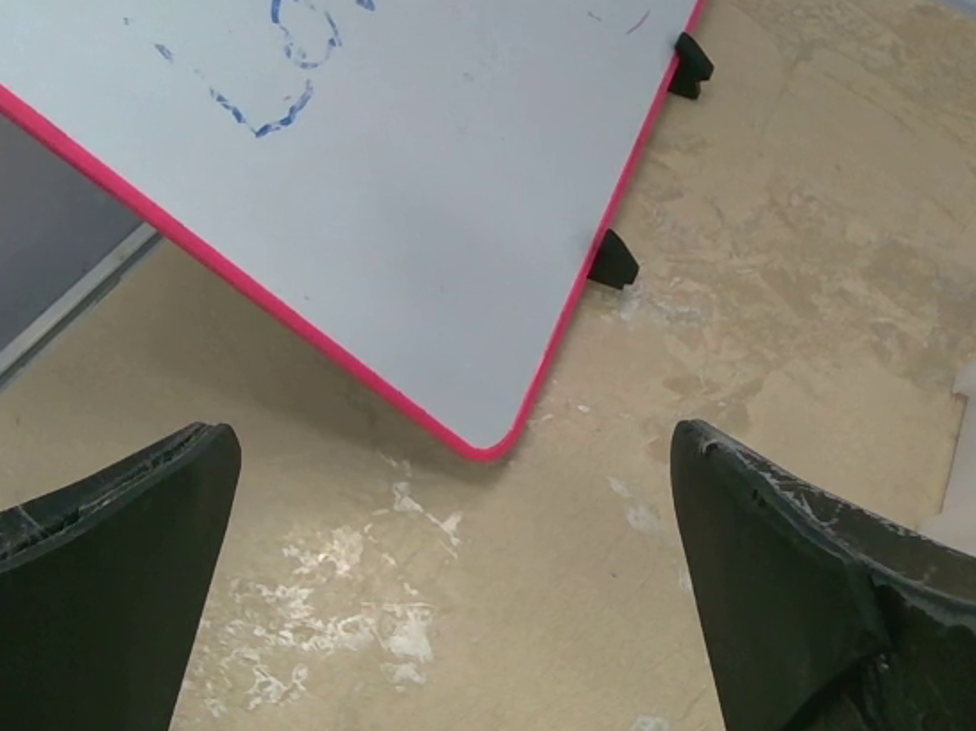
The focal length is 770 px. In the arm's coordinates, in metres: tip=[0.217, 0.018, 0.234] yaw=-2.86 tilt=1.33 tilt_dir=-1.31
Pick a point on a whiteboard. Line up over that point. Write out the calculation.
Whiteboard: pixel (338, 63)
Going straight down, the gripper lands at: (438, 602)
Gap right in the picture: about -0.045 m
Gap up in the picture: about 0.174 m
Picture right, in the arm's axes = (cos(yaw), sin(yaw)) = (cos(-2.86), sin(-2.86)) = (-0.961, -0.278)
Picture up, in the arm's axes = (-sin(yaw), cos(yaw)) = (0.278, -0.961)
Move = gap right * picture right + gap up * picture up = -0.045 * (-0.961, -0.278) + 0.174 * (0.278, -0.961) = (0.092, -0.155) m
Target = tip + move = (0.217, 0.018) + (0.092, -0.155) = (0.309, -0.137) m
Distance to move = sqrt(0.092^2 + (-0.155)^2) = 0.180 m
Already lined up (within 0.02 m)? 0.180 >= 0.02, so no
